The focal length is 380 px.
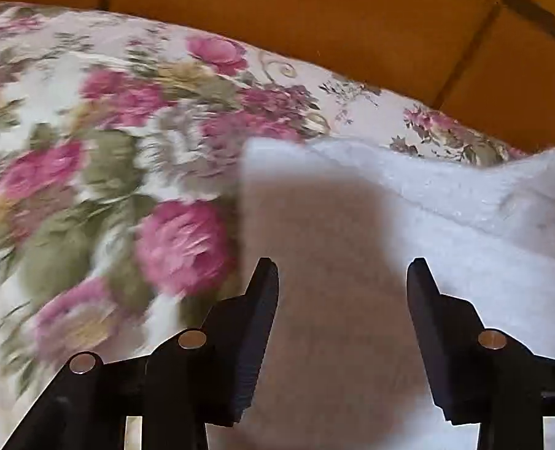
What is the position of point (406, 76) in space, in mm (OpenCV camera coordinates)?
(127, -148, 344)

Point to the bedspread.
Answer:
(7, 165)

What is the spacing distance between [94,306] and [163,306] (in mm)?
36

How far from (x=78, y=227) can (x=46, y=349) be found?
6.9cm

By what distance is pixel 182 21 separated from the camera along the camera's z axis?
1.096ft

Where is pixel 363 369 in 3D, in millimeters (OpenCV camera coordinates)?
(35, 64, 153)

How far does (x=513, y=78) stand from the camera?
31.6 cm

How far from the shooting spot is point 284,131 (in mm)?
257

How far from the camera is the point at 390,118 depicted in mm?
309

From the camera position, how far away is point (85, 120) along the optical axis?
0.22 meters

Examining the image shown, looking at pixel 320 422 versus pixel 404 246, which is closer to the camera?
pixel 320 422

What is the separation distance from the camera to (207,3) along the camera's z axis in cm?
31.6

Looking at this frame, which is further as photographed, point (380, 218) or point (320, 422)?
point (380, 218)

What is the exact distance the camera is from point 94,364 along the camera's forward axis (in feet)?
0.25

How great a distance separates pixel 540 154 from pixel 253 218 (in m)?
0.22

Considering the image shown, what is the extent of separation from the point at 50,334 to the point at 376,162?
0.686 feet

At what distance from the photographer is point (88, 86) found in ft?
0.77

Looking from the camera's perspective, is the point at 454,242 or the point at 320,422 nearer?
the point at 320,422
